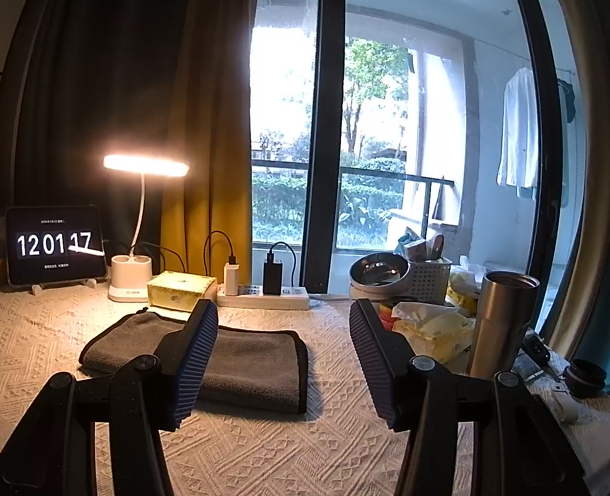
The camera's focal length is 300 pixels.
<question>How much distance separates the camera from pixel 212,169? Measure in centimetres. Return JSON.</question>
<answer>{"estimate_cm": 60.2}</answer>
<question>Compare pixel 361,182 with pixel 164,26: which one is closer to the camera? Return JSON.</question>
<answer>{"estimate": "pixel 164,26"}</answer>
<question>Distance from camera: which is greater, pixel 122,38 or pixel 471,116? Return JSON.</question>
<answer>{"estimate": "pixel 471,116"}</answer>
<question>Camera-to-pixel 490,94 range? Measure in centimetres. Return JSON.</question>
<answer>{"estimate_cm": 170.0}</answer>
<question>Is it more than 40 centimetres from the camera to pixel 215,464? Return JSON.</question>
<answer>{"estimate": false}</answer>
<question>Calculate the distance from pixel 212,169 to pixel 122,38. Measure in centimetres. Return JSON.</question>
<answer>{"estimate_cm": 39.8}</answer>
<question>distance from pixel 490,94 to pixel 215,464? Measure in centimetres. Return JSON.</question>
<answer>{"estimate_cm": 245.6}</answer>
